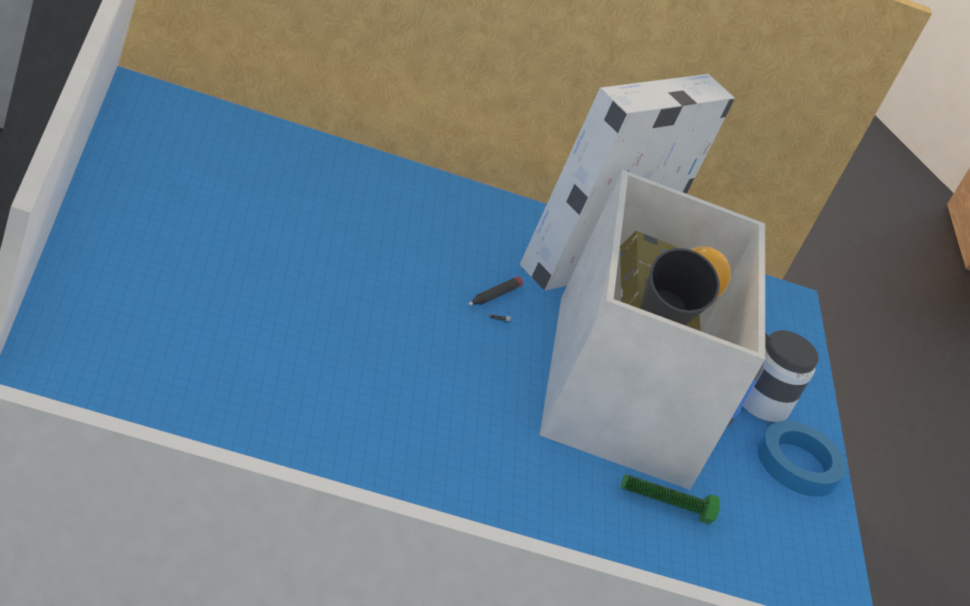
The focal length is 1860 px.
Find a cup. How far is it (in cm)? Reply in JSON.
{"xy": [680, 285], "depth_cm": 230.5}
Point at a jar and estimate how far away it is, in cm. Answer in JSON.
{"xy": [782, 376], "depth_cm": 241.8}
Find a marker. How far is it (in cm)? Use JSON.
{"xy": [497, 291], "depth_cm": 246.3}
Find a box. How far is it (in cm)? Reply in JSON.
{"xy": [631, 142], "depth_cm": 240.7}
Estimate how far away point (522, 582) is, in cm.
195.1
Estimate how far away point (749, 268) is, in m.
2.381
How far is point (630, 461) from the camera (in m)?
2.289
